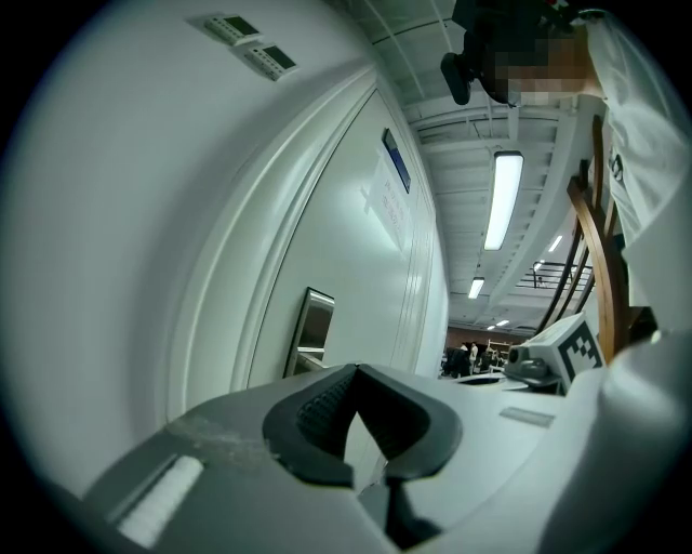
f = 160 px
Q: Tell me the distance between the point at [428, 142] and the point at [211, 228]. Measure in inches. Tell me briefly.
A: The point at [211, 228] lies at a distance from the point at [428, 142] of about 59.7 inches.
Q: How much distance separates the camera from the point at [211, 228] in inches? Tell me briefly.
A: The camera is separated from the point at [211, 228] by 5.3 inches.
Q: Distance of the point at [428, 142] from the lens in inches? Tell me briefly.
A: The z-distance from the camera to the point at [428, 142] is 38.1 inches.
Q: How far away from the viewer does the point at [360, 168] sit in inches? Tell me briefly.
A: The point at [360, 168] lies at roughly 15.4 inches from the camera.
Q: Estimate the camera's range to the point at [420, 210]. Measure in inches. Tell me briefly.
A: From the lens, the point at [420, 210] is about 34.2 inches away.
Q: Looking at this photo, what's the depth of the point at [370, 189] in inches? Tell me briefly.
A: From where the picture was taken, the point at [370, 189] is about 17.1 inches away.
